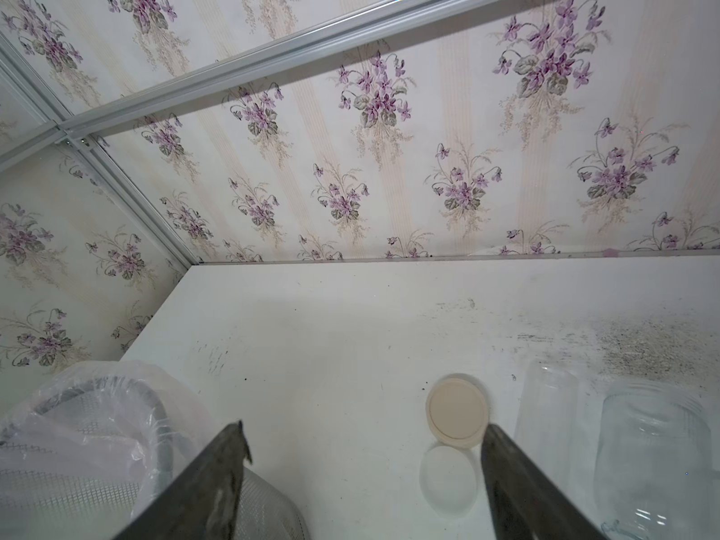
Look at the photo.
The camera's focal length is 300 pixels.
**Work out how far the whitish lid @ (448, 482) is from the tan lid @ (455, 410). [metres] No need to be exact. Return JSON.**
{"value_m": 0.08}

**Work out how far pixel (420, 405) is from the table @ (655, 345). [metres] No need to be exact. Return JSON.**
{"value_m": 0.32}

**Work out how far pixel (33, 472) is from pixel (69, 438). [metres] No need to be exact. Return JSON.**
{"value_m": 0.04}

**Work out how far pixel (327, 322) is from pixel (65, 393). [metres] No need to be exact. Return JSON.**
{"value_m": 0.38}

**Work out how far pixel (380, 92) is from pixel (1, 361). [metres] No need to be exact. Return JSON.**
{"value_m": 0.81}

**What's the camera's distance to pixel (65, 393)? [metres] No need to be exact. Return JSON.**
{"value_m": 0.25}

